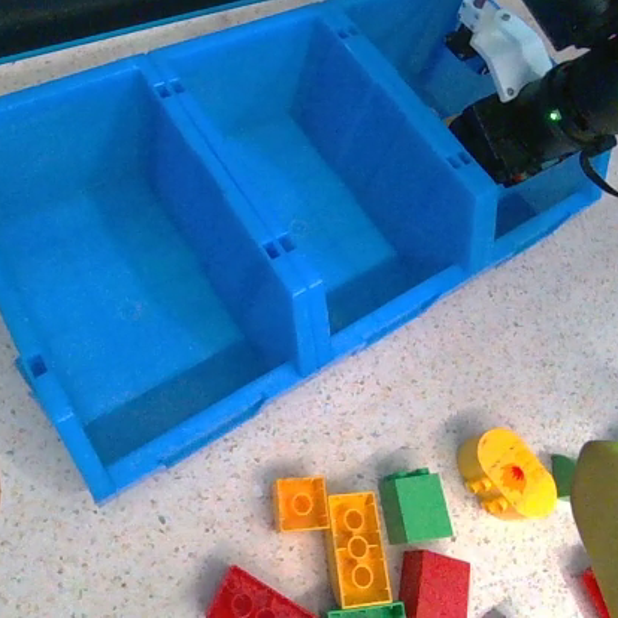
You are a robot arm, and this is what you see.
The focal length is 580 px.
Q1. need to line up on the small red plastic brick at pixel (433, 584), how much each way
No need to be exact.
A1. 4 inches to the right and 10 inches down

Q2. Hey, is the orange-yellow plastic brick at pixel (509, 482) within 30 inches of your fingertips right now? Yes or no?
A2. Yes

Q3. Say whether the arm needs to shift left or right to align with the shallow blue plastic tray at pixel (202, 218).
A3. Left

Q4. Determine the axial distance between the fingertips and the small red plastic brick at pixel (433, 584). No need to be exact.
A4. 6 inches

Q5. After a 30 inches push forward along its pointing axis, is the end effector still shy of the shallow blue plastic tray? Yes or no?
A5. No

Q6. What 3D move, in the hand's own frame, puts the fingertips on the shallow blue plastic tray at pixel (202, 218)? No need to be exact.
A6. 2 inches to the left, 3 inches down and 12 inches forward

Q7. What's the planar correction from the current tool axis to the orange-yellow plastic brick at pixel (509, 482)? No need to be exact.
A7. 6 inches to the right and 9 inches down

